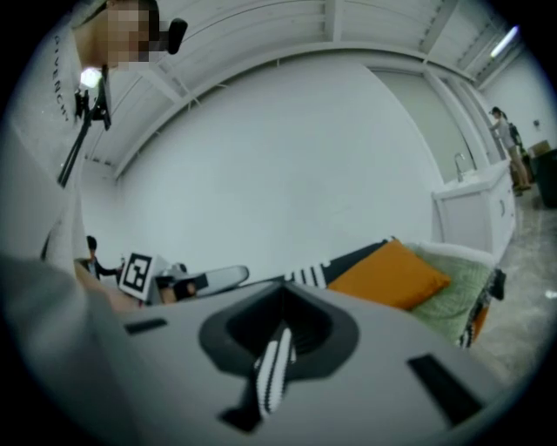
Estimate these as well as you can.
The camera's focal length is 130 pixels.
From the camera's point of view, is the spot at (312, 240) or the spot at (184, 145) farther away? the spot at (184, 145)
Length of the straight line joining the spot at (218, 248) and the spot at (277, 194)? 25.0 inches
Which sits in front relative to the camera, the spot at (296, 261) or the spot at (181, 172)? the spot at (296, 261)
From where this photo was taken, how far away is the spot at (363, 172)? 32.4 inches
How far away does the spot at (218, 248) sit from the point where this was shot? 38.7 inches
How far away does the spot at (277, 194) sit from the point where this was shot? 36.2 inches
